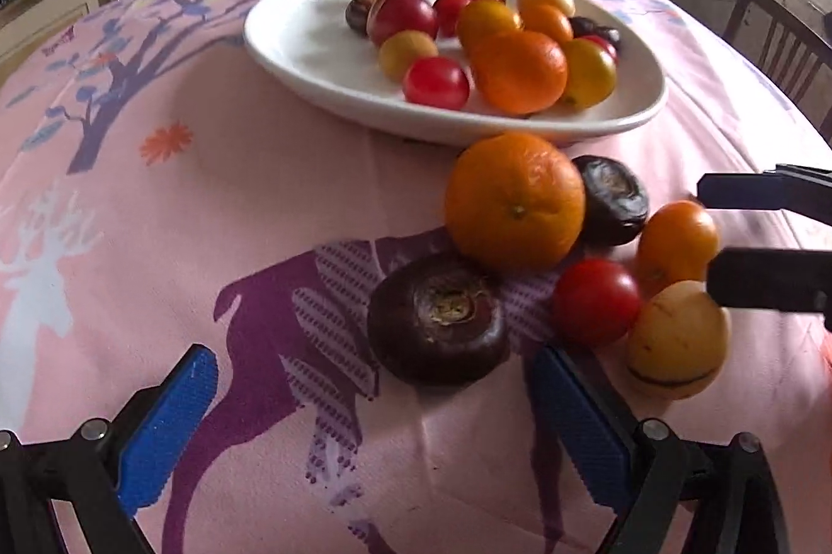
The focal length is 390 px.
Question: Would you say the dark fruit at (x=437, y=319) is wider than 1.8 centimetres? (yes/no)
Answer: Yes.

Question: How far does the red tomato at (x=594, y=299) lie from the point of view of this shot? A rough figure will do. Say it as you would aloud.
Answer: Ten centimetres.

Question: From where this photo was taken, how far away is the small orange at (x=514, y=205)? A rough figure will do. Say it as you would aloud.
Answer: Eleven centimetres.

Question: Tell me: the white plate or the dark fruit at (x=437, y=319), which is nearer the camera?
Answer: The dark fruit.

